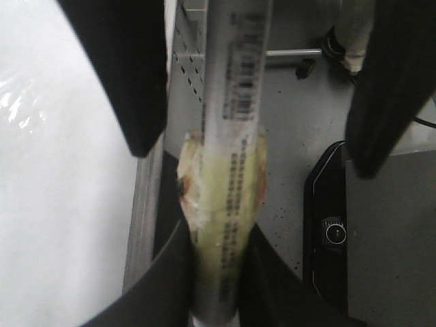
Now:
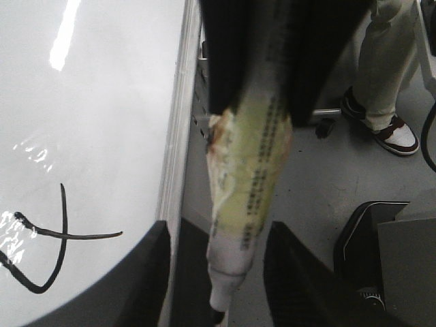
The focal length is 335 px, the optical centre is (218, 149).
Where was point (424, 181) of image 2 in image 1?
hidden
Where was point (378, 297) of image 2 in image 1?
[341, 225]
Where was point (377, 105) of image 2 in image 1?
[356, 46]
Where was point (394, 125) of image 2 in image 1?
hidden
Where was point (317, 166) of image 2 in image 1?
[295, 107]
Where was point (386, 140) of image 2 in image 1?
hidden
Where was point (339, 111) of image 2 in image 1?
[320, 51]
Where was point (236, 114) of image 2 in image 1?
moved
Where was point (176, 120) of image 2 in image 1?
hidden
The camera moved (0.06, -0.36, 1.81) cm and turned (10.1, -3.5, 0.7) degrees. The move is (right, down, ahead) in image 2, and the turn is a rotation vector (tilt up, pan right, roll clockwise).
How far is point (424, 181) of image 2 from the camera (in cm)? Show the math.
Same point in image 1: hidden, so can't triangulate
Depth ≈ 101.9 cm
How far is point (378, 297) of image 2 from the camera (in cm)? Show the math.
Same point in image 1: (341, 225)
Lens distortion: small
With the camera's turn undone = (341, 225) rotated by (-10.1, 3.5, -0.7) degrees = (374, 292)
Disparity in y = 292 − 297 = -5 px, too small to triangulate
Depth ≈ 73.4 cm
